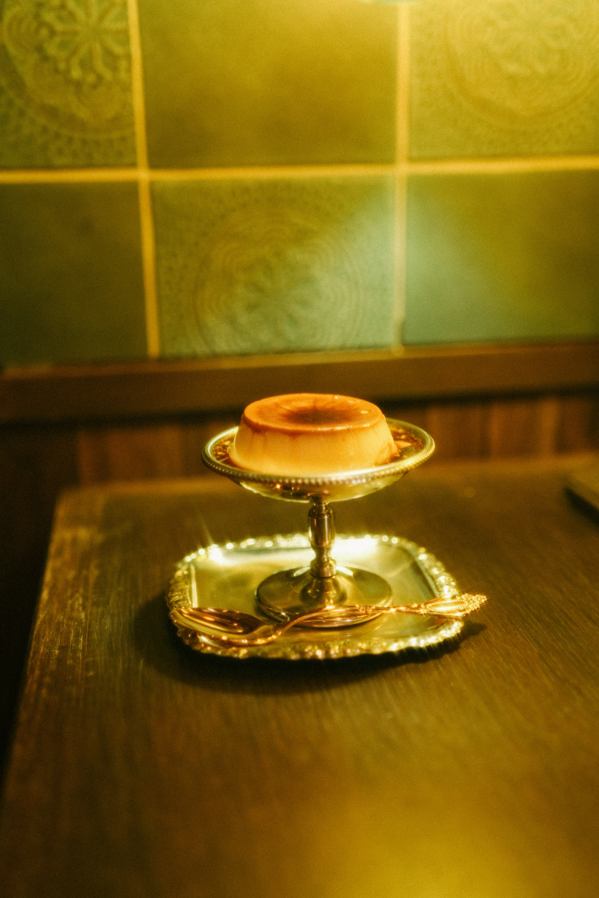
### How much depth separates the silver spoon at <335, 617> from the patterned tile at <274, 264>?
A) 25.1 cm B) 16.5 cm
A) 25.1 cm

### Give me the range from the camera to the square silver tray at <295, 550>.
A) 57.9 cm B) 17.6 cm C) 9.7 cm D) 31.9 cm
A) 57.9 cm

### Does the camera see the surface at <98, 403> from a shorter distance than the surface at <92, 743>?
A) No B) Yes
A) No

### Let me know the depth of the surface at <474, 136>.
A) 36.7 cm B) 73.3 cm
B) 73.3 cm

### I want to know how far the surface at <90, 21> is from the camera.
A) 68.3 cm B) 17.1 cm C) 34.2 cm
A) 68.3 cm

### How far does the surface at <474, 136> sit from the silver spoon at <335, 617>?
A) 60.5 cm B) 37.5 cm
B) 37.5 cm

